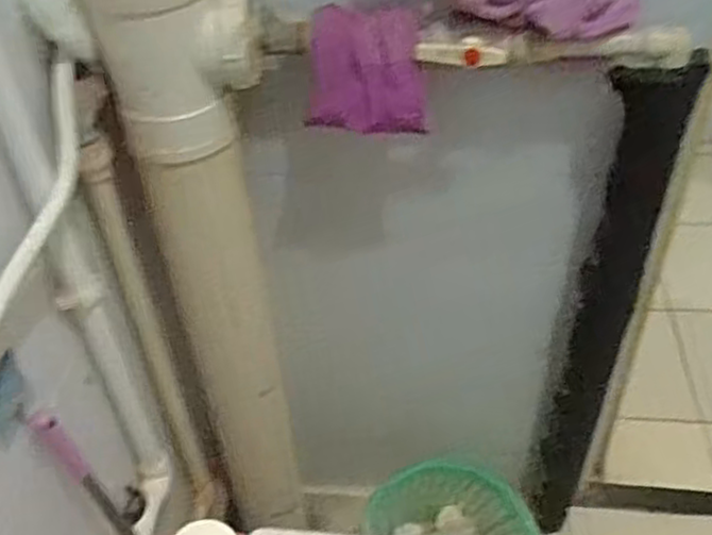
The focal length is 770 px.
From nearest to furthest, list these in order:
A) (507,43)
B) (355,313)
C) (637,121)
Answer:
(507,43)
(637,121)
(355,313)

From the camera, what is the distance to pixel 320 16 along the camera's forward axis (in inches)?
29.94

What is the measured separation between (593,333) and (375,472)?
0.55 m

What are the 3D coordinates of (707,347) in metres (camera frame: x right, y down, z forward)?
(0.759, 0.172, 1.680)

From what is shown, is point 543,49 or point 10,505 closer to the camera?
point 10,505

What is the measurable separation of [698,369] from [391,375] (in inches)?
30.78

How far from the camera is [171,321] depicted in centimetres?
92.7

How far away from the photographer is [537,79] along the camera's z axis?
0.84m

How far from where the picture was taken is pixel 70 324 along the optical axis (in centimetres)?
73.8

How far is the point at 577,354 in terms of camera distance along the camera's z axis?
1.09 metres

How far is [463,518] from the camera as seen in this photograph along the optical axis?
4.111ft

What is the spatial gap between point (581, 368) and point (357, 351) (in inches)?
14.05

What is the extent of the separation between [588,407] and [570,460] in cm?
12.5

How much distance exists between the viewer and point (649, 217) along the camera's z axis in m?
0.91

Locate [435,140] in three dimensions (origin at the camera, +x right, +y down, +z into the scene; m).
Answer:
(0.097, -0.156, 0.952)

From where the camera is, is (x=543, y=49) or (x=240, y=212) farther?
(x=240, y=212)

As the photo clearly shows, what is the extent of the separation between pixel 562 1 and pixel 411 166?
319 millimetres

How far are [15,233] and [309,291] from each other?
1.895ft

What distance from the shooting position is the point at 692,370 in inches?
66.01

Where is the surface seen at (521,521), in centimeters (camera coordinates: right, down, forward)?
(24.8, 38.2, 116.3)

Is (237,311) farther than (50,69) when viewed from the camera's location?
Yes

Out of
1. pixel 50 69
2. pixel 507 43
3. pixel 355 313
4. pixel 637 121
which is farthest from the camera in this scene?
pixel 355 313

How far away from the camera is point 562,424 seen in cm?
116.6
